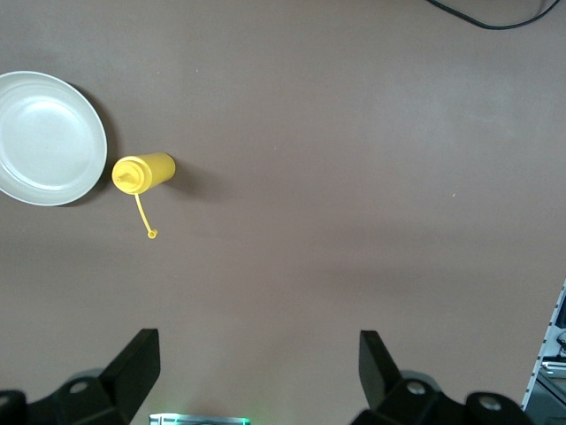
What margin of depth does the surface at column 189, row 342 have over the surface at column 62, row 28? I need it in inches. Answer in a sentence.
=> The additional distance from the camera to the surface at column 189, row 342, beyond the surface at column 62, row 28, is 5.2 inches.
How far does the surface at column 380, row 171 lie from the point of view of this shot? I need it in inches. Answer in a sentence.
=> The range from the camera to the surface at column 380, row 171 is 22.9 inches.
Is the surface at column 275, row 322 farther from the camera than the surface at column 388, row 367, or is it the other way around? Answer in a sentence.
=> Between the surface at column 275, row 322 and the surface at column 388, row 367, the greater distance from the camera belongs to the surface at column 275, row 322.
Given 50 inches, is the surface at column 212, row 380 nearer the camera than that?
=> yes
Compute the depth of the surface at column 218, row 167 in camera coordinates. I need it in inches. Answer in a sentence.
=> The depth of the surface at column 218, row 167 is 22.1 inches.
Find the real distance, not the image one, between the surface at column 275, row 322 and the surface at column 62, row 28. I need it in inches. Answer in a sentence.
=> The segment joining the surface at column 275, row 322 and the surface at column 62, row 28 has a length of 23.0 inches.
